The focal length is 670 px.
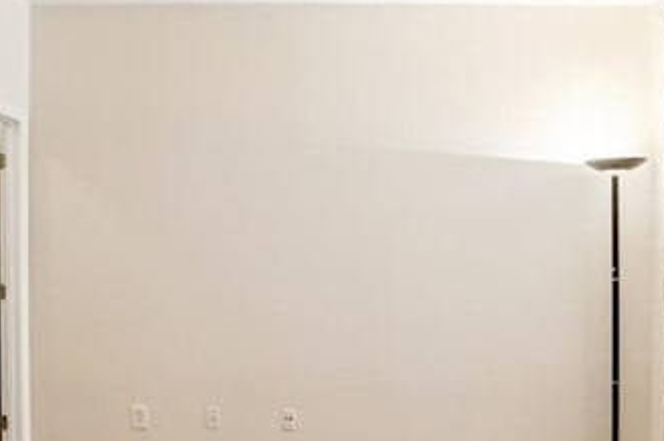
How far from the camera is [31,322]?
365 centimetres

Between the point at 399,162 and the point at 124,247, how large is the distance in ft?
5.23

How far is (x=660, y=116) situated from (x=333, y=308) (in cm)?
205

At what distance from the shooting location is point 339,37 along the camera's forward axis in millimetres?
3779

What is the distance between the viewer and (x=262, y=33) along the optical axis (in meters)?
3.77

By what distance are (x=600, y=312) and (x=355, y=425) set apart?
4.86 feet

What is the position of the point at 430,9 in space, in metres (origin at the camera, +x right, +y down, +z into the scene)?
(0.53, -1.15, 3.79)

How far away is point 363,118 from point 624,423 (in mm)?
2215

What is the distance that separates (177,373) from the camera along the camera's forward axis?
144 inches

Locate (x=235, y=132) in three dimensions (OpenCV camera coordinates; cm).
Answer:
(-54, -48, 374)

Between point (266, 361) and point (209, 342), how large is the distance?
0.33 meters

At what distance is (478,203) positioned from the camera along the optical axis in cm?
375

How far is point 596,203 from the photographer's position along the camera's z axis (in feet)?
12.3

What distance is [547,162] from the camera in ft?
12.4

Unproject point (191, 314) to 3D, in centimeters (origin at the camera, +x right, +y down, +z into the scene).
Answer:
(-78, 53, 368)

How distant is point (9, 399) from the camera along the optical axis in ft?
11.6

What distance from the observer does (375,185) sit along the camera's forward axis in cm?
374

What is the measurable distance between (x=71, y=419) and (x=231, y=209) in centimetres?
148
